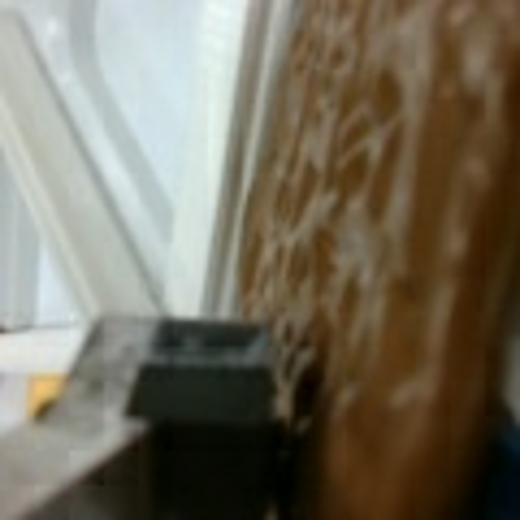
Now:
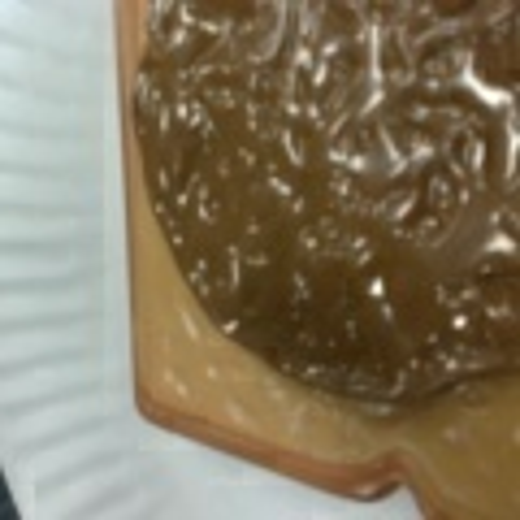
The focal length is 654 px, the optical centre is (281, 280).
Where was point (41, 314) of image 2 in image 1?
out of view
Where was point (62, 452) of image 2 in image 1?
out of view
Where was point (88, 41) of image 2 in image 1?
out of view
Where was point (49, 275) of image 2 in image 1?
out of view
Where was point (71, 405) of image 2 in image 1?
out of view
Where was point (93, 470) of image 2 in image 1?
out of view
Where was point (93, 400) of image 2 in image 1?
out of view
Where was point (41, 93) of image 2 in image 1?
out of view
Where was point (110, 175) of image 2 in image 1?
out of view
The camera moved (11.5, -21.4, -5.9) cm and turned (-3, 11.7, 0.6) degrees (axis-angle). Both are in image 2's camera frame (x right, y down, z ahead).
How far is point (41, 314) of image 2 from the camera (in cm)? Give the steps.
Match in image 1: out of view, so can't triangulate
Depth by eye: about 14.0 cm
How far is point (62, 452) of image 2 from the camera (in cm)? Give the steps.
Match in image 1: out of view, so can't triangulate
Depth by eye: about 14.1 cm
